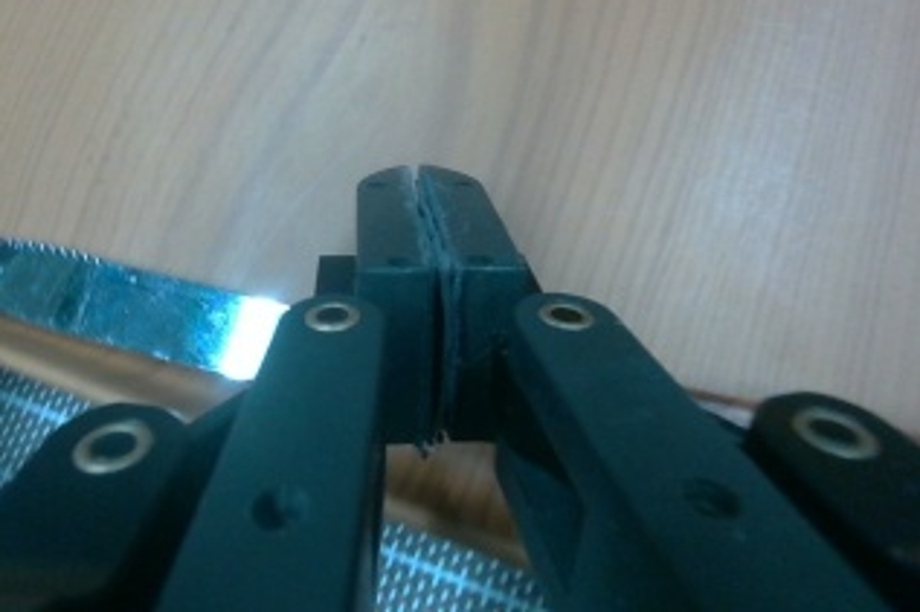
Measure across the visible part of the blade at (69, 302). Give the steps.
Real size ≈ 1.5 cm
Endpoints: (61, 333), (82, 254)
Size in the image = sqrt((82 - 61)^2 + (333 - 254)^2) = 82 px
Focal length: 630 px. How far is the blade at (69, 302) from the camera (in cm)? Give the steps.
Depth = focal length * real size / size in the image = 630 * 1.5 / 82 = 11.5 cm
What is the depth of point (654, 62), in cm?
11.3
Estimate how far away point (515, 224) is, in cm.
10.8
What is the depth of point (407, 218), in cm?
9.3
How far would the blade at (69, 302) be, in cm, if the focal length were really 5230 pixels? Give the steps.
Depth = focal length * real size / size in the image = 5230 * 1.5 / 82 = 95.7 cm
